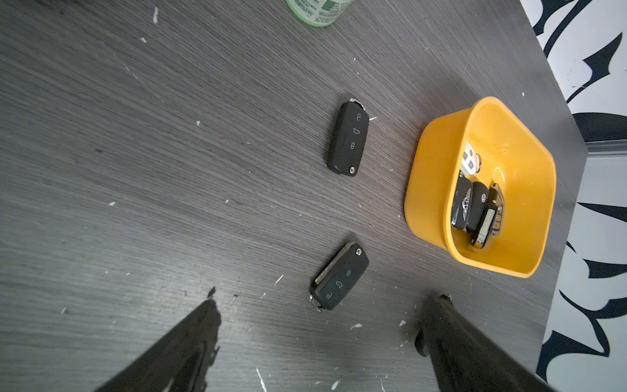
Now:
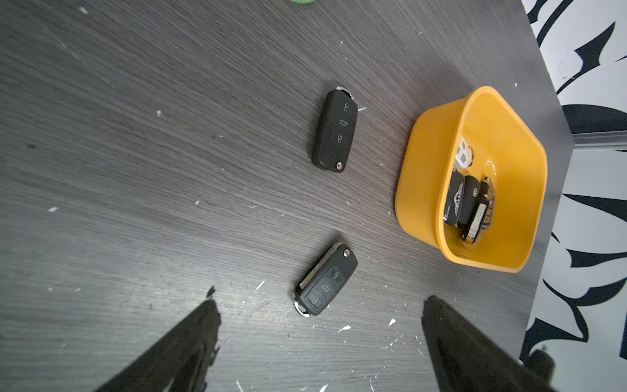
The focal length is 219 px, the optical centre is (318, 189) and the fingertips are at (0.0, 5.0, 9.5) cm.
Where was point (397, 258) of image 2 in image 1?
[407, 260]
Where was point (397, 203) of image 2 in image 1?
[407, 207]
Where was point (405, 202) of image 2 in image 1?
[413, 205]
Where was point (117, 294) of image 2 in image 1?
[158, 280]
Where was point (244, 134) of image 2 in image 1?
[268, 141]
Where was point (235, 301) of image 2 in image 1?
[257, 292]
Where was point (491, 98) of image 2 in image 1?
[495, 108]
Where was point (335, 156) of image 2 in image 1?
[348, 162]
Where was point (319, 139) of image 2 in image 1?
[333, 146]
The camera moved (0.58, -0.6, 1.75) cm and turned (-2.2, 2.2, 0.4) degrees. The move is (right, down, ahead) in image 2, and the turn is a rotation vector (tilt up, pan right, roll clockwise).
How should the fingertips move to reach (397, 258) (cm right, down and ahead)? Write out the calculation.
Same point in image 1: (407, 260)
Lens distortion: small
With the camera's turn undone = (407, 260) rotated by (2.2, -2.2, -0.4) degrees = (397, 249)
Parallax in y = 249 - 258 = -9 px, too small to triangulate
Depth by eye: about 26.4 cm
Right of the camera: about 9.5 cm
Down from the camera: about 7.7 cm
From the fingertips = (right, down, depth) - fingertips = (9.5, 7.7, 26.4) - (0.0, 5.0, 9.5) = (9.5, 2.7, 16.9) cm
Between the fingers? no
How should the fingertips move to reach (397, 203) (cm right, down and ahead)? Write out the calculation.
Same point in image 1: (407, 207)
Lens distortion: small
With the camera's turn undone = (407, 207) rotated by (2.2, -2.2, -0.4) degrees = (397, 198)
Parallax in y = 198 - 203 = -5 px, too small to triangulate
Depth by eye: about 23.8 cm
Right of the camera = (x - centre x) * depth / focal length = (397 - 318) * 23.8 / 219 = 8.6 cm
Down from the camera = (y - centre y) * depth / focal length = (203 - 189) * 23.8 / 219 = 1.5 cm
From the fingertips = (right, down, depth) - fingertips = (8.6, 1.5, 23.8) - (0.0, 5.0, 9.5) = (8.6, -3.5, 14.3) cm
Between the fingers? no
